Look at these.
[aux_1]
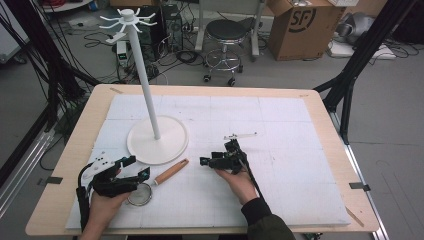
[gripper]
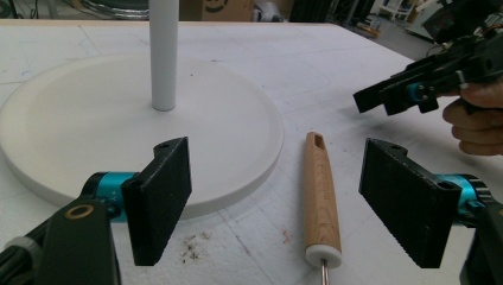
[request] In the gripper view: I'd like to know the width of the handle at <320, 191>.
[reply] Around 1.9 cm
